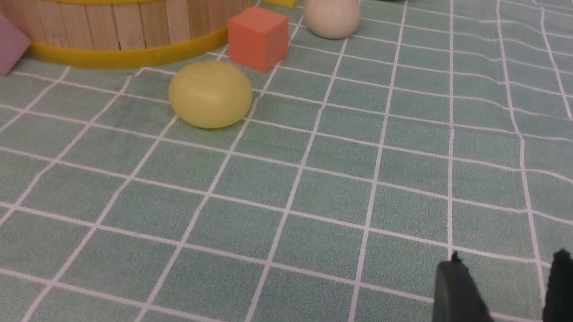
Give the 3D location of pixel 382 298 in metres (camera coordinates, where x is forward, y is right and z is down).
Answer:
(0.252, 0.050, 0.072)

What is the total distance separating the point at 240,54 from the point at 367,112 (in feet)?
0.394

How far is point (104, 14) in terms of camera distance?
0.369 meters

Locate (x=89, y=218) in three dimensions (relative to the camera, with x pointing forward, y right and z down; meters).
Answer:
(0.286, -0.113, 0.033)

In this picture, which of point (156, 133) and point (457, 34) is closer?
point (156, 133)

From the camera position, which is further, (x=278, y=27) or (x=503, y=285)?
(x=278, y=27)

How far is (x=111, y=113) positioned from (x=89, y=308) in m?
0.161

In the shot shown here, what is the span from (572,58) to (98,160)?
0.418 meters

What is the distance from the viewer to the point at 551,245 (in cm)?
28.2

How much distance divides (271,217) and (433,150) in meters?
0.131

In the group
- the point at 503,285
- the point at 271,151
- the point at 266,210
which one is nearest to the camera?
the point at 503,285

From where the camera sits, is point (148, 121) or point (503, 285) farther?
point (148, 121)

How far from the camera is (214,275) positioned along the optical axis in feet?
0.852

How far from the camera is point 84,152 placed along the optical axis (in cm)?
32.8

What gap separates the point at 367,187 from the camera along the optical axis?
31.3cm

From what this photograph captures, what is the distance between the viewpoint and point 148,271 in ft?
0.855

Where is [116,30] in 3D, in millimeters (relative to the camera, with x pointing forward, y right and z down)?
(379, -128, -98)

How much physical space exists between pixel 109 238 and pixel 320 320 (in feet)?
0.413

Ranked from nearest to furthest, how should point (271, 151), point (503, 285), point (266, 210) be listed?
point (503, 285) < point (266, 210) < point (271, 151)

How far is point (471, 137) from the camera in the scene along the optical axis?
1.166 ft

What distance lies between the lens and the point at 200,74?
1.098 ft

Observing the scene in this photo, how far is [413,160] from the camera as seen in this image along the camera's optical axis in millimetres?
335
